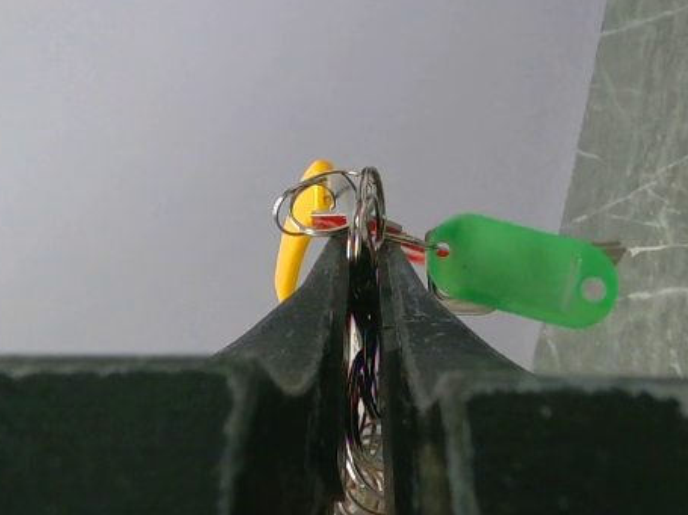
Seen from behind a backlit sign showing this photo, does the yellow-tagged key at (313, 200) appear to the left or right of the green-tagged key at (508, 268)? right
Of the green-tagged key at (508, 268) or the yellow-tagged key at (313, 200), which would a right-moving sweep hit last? the green-tagged key
